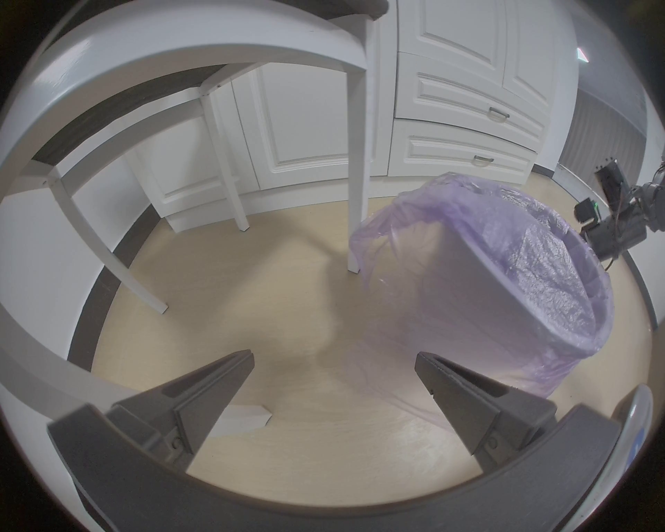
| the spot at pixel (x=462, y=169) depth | 51.9 cm |
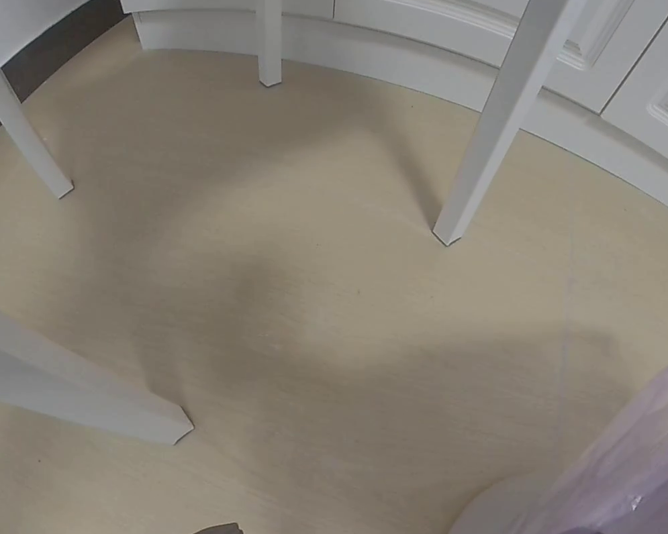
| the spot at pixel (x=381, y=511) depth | 23.4 cm |
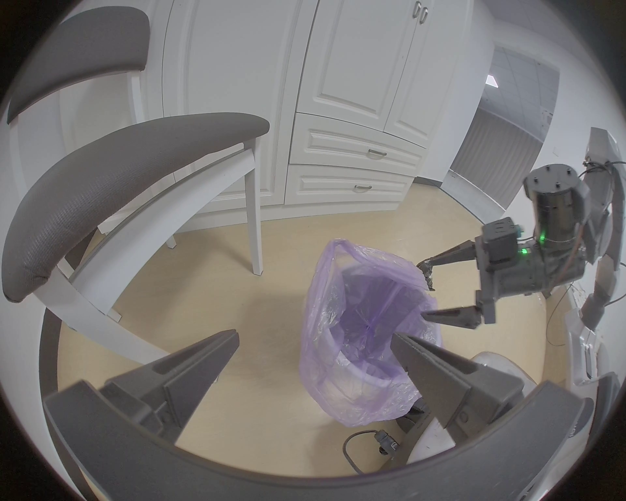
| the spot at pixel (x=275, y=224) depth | 73.9 cm |
